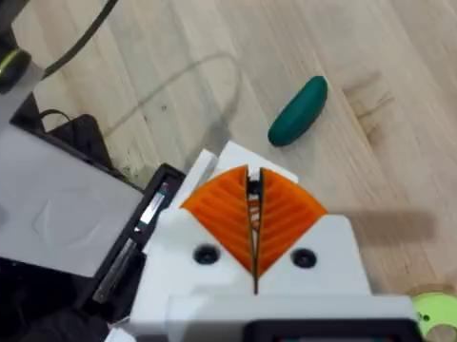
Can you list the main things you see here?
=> Orange-and-white gripper, dark green vegetable-like object, cables, grey panel, bright green round object, table
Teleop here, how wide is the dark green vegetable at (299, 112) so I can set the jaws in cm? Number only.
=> 3.4
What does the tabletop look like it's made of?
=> Light-coloured wood
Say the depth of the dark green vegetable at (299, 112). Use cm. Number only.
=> 36.7
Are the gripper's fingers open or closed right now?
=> Closed, or very nearly so
